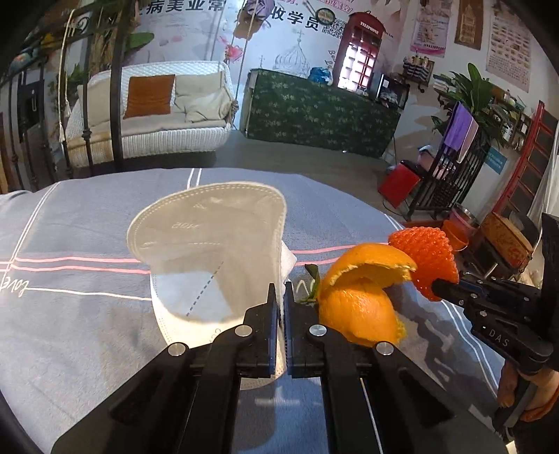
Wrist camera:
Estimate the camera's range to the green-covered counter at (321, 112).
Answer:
1.98 m.
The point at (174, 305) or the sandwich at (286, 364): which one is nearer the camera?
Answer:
Can't see any sandwich.
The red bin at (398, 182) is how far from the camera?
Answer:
1.51 m.
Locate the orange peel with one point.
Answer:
(360, 293)
